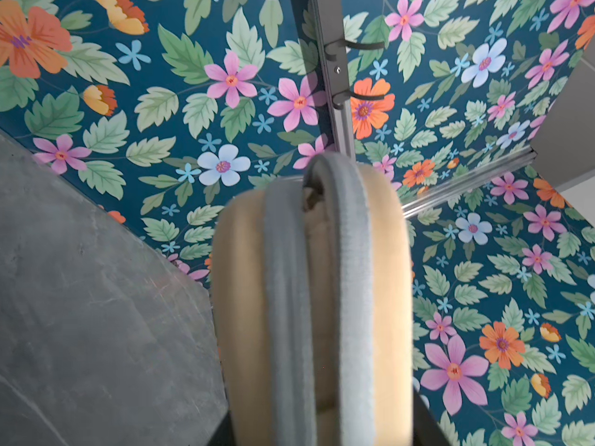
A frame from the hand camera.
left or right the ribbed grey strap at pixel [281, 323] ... Left.
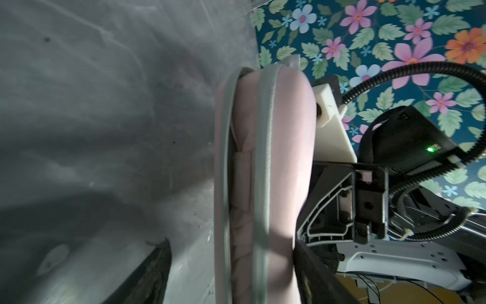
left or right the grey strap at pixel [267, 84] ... Right.
